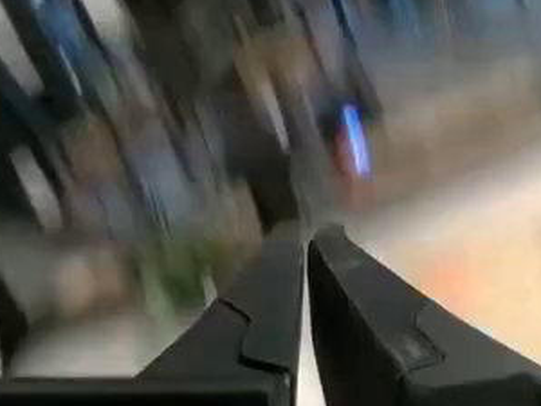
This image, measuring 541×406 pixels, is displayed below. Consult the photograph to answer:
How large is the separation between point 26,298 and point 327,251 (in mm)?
741

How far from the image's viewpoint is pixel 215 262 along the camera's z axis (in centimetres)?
63.9

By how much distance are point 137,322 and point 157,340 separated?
0.175 feet

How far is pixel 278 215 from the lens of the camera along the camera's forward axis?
0.729 metres

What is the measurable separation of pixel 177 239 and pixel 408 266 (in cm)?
24.5

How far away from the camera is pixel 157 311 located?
2.127 ft

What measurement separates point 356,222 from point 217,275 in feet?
0.554

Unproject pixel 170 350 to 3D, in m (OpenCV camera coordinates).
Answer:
(-0.011, 0.016, 0.064)

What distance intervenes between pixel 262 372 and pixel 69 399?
1.07 inches

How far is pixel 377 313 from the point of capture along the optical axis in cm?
7.2

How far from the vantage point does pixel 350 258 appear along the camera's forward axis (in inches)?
3.50

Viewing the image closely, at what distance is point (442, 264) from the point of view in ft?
1.719

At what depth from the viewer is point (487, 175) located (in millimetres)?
660

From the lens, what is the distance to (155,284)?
641 mm

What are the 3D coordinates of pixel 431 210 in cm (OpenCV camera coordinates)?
(17.4, 0.7, 64.5)

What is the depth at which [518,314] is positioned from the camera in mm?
437

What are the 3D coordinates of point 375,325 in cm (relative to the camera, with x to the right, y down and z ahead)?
(1.2, 1.4, 6.9)
